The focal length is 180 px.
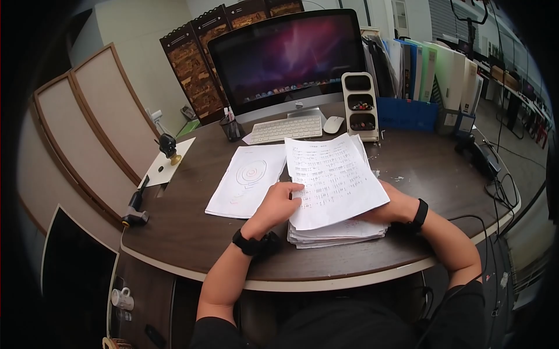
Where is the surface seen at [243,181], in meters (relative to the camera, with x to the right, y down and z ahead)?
(-0.137, 0.006, 0.538)

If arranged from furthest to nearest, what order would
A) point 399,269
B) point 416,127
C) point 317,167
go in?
point 416,127, point 317,167, point 399,269

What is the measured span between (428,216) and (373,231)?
123mm

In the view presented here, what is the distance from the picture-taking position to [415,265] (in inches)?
11.22

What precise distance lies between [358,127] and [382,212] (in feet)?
0.984

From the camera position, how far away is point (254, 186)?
51.6 cm

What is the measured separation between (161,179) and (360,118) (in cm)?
87.6

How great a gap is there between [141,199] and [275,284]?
29.13 inches

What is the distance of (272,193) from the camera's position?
1.099 ft

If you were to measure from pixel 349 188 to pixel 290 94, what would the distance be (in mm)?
780

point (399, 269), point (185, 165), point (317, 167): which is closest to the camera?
point (399, 269)

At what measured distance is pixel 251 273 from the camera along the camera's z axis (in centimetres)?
33.9

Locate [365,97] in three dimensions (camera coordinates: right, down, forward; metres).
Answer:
(0.281, -0.301, 0.561)

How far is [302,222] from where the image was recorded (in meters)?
0.349

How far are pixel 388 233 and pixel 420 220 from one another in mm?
96

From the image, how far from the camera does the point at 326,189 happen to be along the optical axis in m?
0.402

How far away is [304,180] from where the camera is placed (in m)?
0.437

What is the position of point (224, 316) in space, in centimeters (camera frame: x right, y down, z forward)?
(-12.7, 27.4, 26.3)

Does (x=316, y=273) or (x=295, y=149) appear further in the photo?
(x=295, y=149)

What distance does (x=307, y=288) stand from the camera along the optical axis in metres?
0.315

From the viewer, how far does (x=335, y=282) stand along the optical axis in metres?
0.307

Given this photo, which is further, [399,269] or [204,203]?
[204,203]

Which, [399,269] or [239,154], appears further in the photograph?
[239,154]
